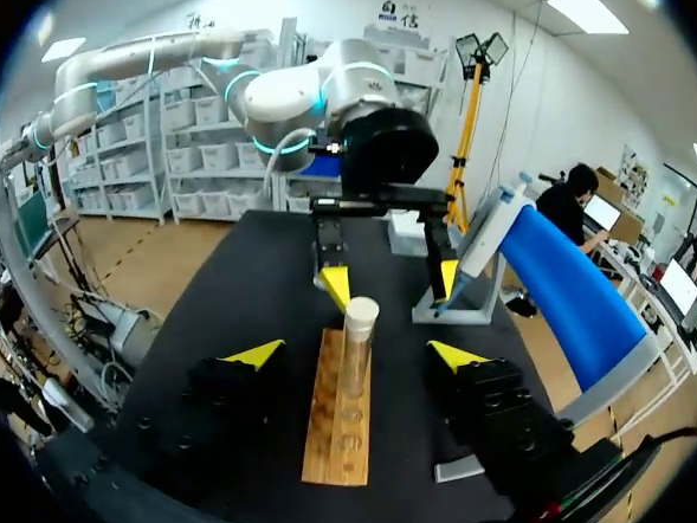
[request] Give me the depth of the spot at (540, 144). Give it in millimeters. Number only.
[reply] 1918
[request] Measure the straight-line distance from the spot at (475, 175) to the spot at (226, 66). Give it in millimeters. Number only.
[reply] 2436
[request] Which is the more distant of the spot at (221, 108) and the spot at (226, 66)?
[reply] spot at (221, 108)
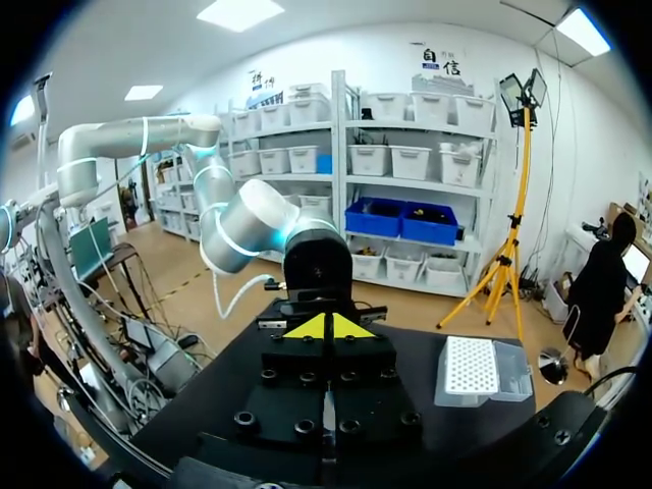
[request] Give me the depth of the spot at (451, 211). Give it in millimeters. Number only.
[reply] 1639
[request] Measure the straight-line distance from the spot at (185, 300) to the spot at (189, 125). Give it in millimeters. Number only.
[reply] 1803
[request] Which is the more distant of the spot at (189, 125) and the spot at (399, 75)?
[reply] spot at (399, 75)
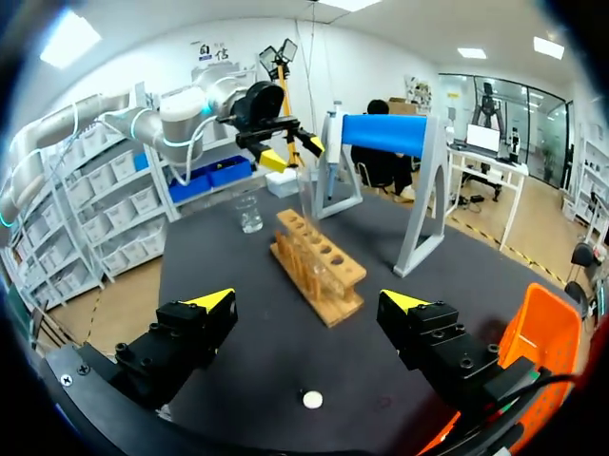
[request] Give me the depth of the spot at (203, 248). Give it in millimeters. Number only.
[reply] 499
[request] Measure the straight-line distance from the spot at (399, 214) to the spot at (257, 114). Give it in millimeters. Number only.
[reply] 431
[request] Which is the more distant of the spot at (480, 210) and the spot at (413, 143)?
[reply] spot at (480, 210)
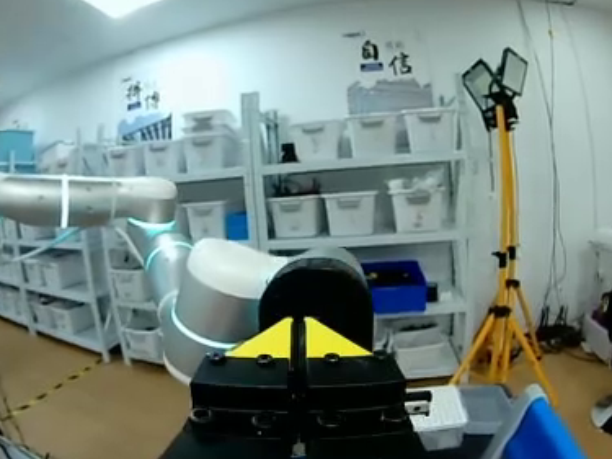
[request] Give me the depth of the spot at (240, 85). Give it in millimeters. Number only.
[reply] 2376
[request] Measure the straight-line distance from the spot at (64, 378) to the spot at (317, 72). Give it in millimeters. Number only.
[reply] 2934
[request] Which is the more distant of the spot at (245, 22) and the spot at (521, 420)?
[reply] spot at (245, 22)
